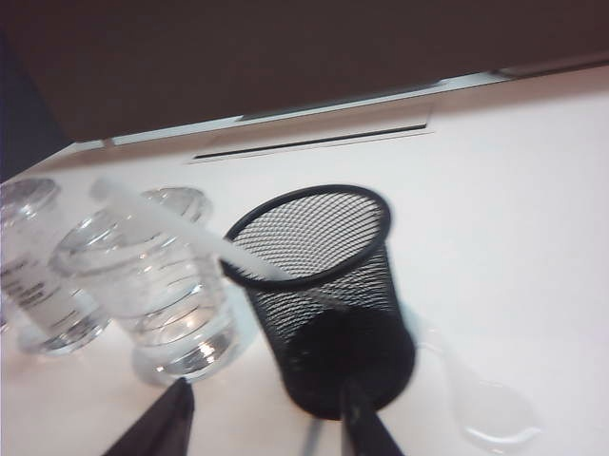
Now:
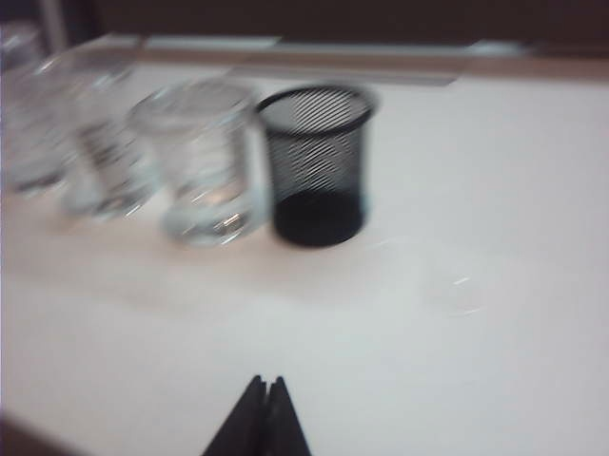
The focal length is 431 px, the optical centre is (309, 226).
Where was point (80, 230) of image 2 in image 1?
[29, 379]
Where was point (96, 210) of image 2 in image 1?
[46, 350]
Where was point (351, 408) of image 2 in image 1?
out of view
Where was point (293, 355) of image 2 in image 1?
out of view
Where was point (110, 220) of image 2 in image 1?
[63, 361]
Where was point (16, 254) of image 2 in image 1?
out of view
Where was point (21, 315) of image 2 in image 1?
out of view
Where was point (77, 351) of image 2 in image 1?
out of view
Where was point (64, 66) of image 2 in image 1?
out of view
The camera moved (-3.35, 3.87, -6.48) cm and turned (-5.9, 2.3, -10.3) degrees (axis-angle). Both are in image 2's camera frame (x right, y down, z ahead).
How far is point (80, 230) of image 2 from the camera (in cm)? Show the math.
Same point in image 1: (29, 379)
Lens distortion: small
Without the rotation = (29, 379) rotated by (5.9, -2.3, 10.3) degrees = (-8, 281)
Disparity in x = -8 - 80 = -88 px
Pixels from centre = -8 - 309 = -317 px
Depth = (focal length × move right - pixels from centre × move ahead) / disparity = (431 × (-3.35) - (-317) × (-6.48)) / (-88) = (-1443.85 - 2054.16) / (-88) = -3498.01 / (-88) = 39.8 cm
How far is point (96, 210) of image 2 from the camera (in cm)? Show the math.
Same point in image 1: (46, 350)
Lens distortion: small
Without the rotation = (46, 350) rotated by (5.9, -2.3, 10.3) degrees = (13, 256)
Disparity in x = 13 - 96 = -83 px
Pixels from centre = 13 - 309 = -296 px
Depth = (focal length × move right - pixels from centre × move ahead) / disparity = (431 × (-3.35) - (-296) × (-6.48)) / (-83) = (-1443.85 - 1918.08) / (-83) = -3361.93 / (-83) = 40.5 cm
